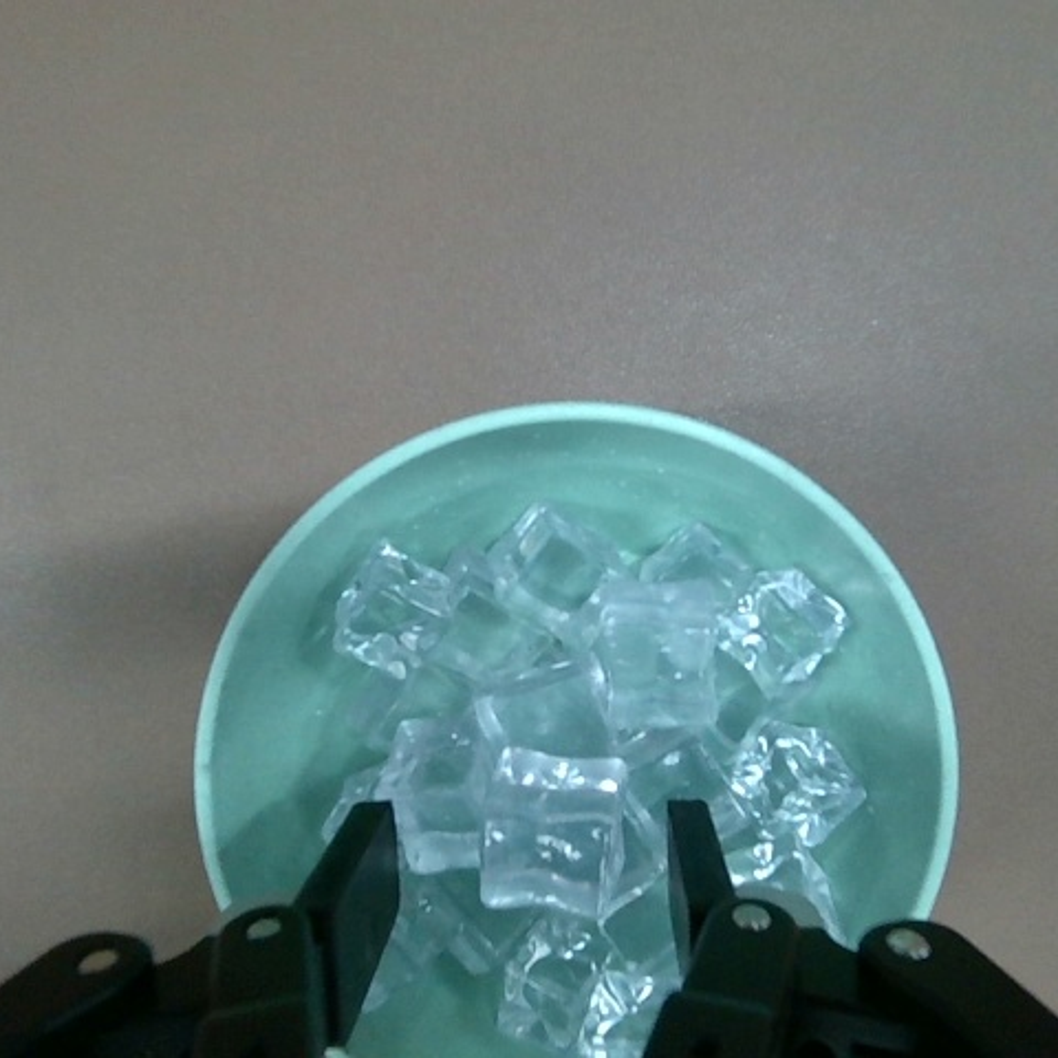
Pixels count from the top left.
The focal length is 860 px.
How far should the jaws open to grab the ice cube at pixel (785, 627)?
Answer:
0.020 metres
what is distance of the ice cube at pixel (785, 627) to the camera
Answer:
0.168 metres
How far does the camera sit from the pale green bowl at pixel (642, 472)?
Answer:
0.165 metres
